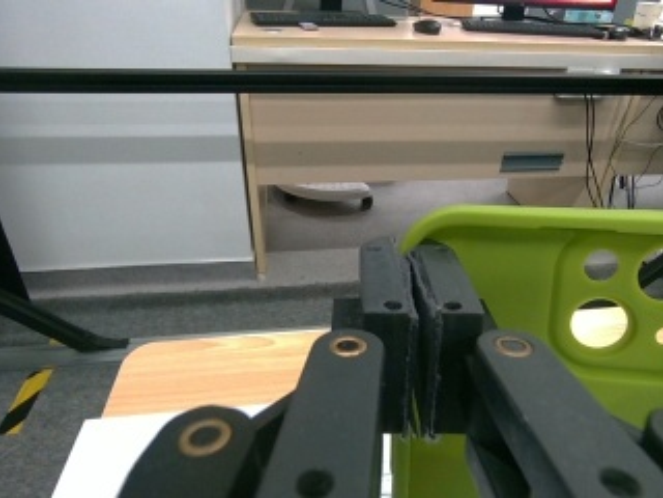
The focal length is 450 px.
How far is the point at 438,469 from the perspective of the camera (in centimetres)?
13.0

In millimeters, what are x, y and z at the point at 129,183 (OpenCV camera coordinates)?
(-574, -186, 1314)

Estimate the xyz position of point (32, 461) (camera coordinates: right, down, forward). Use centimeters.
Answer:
(-66.1, 47.1, 102.9)

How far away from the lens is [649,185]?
1.55 metres

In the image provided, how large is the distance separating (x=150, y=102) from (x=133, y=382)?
39.29 inches

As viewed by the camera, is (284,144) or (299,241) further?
(299,241)

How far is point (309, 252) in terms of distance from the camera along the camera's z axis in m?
1.69

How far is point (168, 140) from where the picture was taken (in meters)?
1.26

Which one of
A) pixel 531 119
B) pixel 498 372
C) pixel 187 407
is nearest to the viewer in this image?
pixel 498 372

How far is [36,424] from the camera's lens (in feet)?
3.63

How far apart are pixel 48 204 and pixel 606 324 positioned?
1417 mm

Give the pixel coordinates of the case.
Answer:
(632, 312)

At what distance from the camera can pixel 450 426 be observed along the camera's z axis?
0.08 m

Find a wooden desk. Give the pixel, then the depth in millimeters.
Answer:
[456,115], 1335 millimeters

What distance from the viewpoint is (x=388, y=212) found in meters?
1.94

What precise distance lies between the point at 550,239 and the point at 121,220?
1.44m

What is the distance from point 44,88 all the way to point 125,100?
1.069ft

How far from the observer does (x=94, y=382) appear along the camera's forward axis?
1208 mm

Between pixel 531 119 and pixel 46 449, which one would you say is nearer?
pixel 46 449
